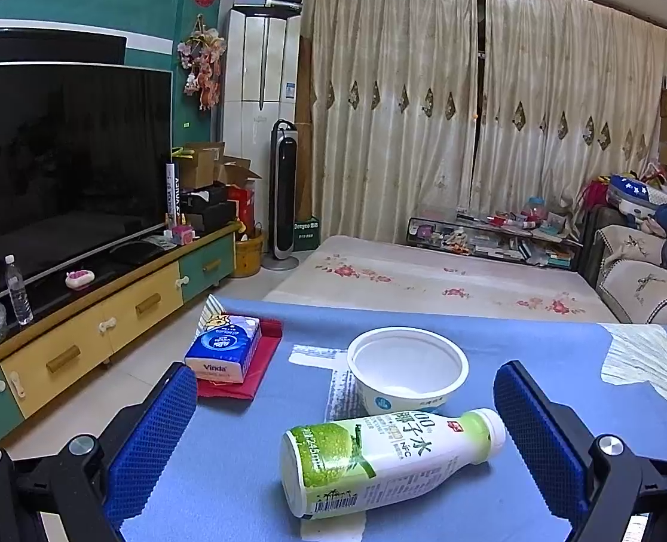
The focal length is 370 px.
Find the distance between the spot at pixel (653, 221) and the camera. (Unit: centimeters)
158.1
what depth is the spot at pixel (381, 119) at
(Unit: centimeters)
254.6
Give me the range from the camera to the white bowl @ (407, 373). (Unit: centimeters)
27.9
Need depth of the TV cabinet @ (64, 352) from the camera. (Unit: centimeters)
102.7
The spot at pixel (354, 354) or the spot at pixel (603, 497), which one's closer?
spot at pixel (603, 497)
